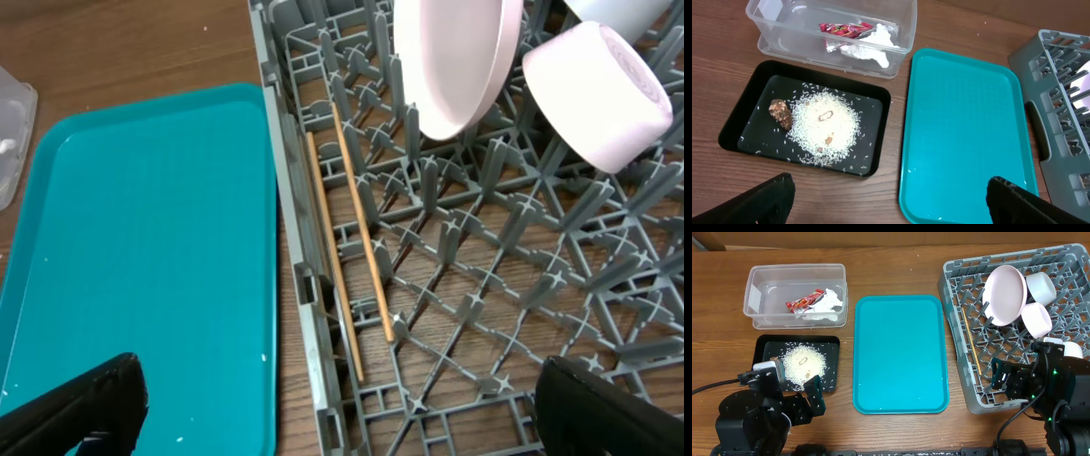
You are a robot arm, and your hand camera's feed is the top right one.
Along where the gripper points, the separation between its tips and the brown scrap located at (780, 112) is 0.267m.
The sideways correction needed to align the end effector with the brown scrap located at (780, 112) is 0.208m to the left.
